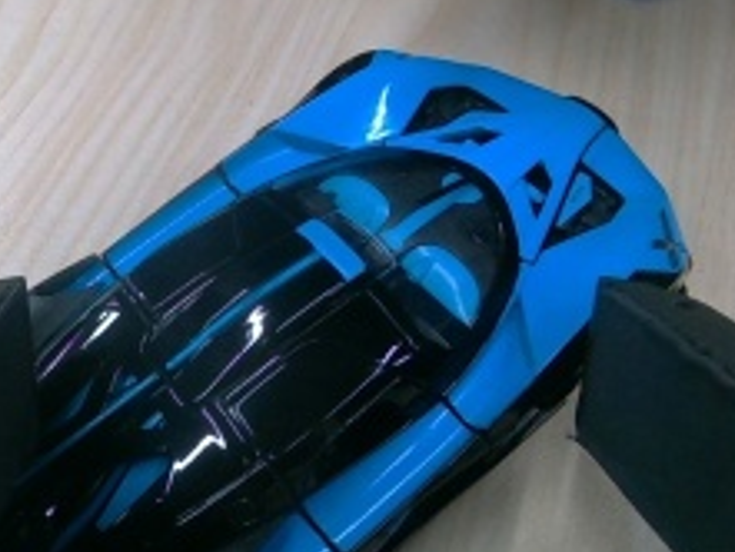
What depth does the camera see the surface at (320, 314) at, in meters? 0.097 m
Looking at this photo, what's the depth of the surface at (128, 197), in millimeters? 148 mm
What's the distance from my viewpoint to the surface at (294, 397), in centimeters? 9.3 cm
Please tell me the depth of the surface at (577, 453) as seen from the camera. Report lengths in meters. 0.124 m
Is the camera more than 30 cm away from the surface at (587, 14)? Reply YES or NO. NO
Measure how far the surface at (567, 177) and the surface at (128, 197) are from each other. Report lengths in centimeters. 8.6 cm
